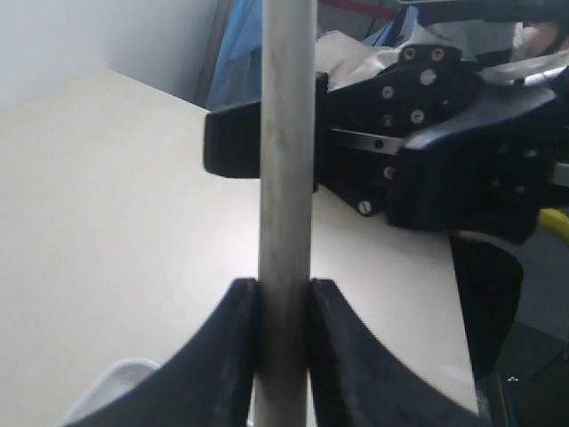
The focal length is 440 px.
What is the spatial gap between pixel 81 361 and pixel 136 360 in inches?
1.73

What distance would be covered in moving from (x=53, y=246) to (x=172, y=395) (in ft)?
1.462

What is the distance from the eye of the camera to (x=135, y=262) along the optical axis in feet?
1.541

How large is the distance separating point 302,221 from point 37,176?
1.699 feet

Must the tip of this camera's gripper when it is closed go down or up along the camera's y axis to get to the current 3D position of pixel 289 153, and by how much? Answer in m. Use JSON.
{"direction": "up", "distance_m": 0.041}

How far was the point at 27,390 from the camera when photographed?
0.337m

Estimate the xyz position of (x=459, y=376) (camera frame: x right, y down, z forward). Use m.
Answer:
(0.197, 0.204, 0.494)

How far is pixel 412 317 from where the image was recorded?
21.58 inches

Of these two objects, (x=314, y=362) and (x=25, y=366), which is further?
(x=25, y=366)

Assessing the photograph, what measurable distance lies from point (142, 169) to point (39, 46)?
8.73 inches

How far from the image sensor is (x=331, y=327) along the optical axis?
3.51 inches

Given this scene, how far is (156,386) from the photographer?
68 millimetres

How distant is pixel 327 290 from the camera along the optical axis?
10.7 centimetres

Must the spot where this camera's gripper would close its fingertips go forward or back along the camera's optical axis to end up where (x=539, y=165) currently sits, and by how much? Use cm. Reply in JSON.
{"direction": "forward", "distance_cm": 3.6}

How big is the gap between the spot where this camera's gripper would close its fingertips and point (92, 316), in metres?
0.344

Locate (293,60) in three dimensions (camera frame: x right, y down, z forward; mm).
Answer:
(3, -31, 103)

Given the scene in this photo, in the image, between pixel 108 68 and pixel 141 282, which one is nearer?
pixel 141 282

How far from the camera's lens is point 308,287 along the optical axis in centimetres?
10.9

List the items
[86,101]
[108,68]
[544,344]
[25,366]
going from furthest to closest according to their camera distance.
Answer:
1. [544,344]
2. [108,68]
3. [86,101]
4. [25,366]

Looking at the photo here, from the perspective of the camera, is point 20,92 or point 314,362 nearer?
point 314,362

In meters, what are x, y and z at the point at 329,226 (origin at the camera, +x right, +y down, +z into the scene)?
(0.069, 0.048, 0.646)

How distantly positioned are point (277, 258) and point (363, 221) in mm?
598

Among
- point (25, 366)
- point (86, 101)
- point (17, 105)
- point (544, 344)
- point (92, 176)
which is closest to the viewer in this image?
point (25, 366)

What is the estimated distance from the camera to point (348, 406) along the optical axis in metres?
0.064

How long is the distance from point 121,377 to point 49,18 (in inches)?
19.55

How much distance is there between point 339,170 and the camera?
0.199 m

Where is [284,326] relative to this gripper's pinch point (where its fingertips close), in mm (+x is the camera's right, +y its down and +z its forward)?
(-1, -1, -16)
